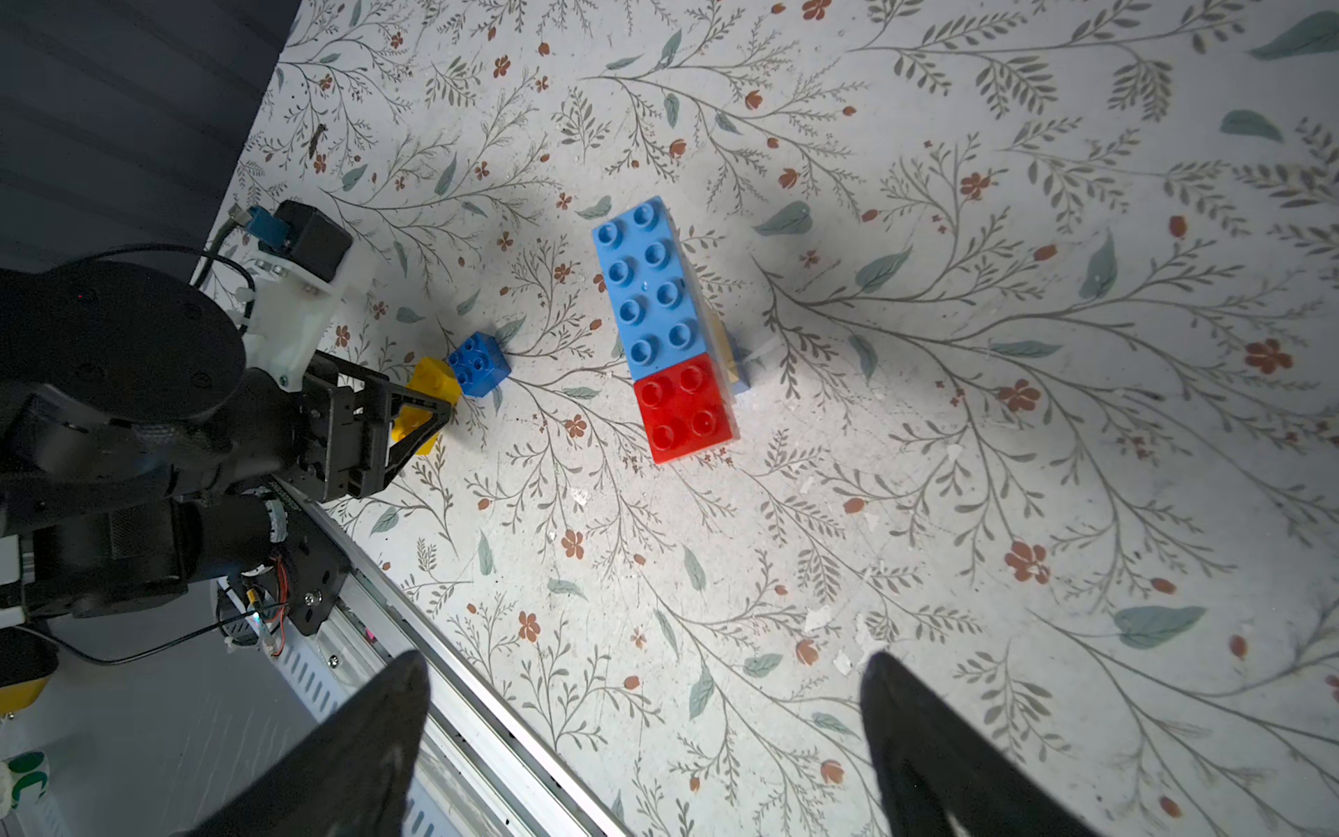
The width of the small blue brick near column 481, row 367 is 1.4 inches.
